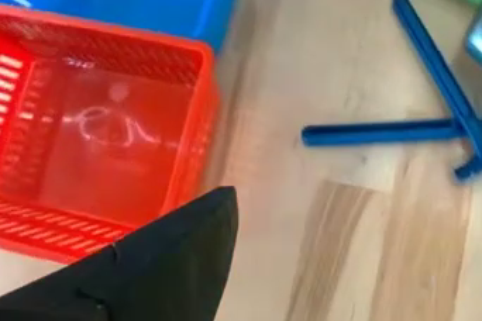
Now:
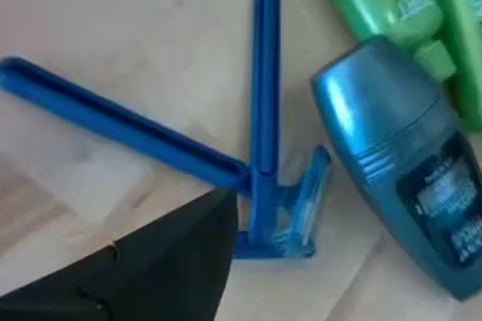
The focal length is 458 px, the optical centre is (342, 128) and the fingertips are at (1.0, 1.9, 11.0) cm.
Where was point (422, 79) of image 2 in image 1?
out of view
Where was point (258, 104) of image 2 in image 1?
[439, 79]
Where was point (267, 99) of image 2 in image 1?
[442, 73]
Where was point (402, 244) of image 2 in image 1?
out of view
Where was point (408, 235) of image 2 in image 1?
out of view
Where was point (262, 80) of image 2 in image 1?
[434, 63]
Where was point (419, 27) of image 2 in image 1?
out of view
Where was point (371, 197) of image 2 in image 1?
out of view
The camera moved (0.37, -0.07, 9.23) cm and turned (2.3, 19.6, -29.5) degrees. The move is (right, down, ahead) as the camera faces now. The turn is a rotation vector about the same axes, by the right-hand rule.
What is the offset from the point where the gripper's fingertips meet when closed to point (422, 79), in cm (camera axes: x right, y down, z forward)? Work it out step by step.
Match in image 1: out of view, so can't triangulate
Depth by eye ≈ 16.5 cm
Right of the camera = (x − centre x) × depth / focal length = (422 − 342) × 16.5 / 458 = 2.9 cm
Down from the camera = (y − centre y) × depth / focal length = (79 − 128) × 16.5 / 458 = -1.8 cm
From the fingertips = (right, down, depth) − fingertips = (2.9, -1.8, 16.5) − (1.0, 1.9, 11.0) = (1.9, -3.7, 5.5) cm
If I closed now, would that point be between the fingertips? no
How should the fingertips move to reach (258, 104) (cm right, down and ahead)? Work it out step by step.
Match in image 1: (439, 79)
Lens distortion: small
With the camera's turn undone = (439, 79) rotated by (-2.3, -19.6, 29.5) degrees = (294, 111)
Disparity in x = 294 − 258 = 36 px
Pixels from centre = 294 − 342 = -48 px
Depth = (focal length × move right − pixels from centre × move ahead) / disparity = (458 × 0.37 − (-48) × 9.23) / 36 = (169.46 − (-443.04)) / 36 = 612.5 / 36 = 17.0 cm
Right of the camera = (x − centre x) × depth / focal length = (258 − 342) × 17.0 / 458 = -3.1 cm
Down from the camera = (y − centre y) × depth / focal length = (104 − 128) × 17.0 / 458 = -0.9 cm
From the fingertips = (right, down, depth) − fingertips = (-3.1, -0.9, 17.0) − (1.0, 1.9, 11.0) = (-4.1, -2.8, 6.0) cm
If I closed now, would that point be between the fingertips? no
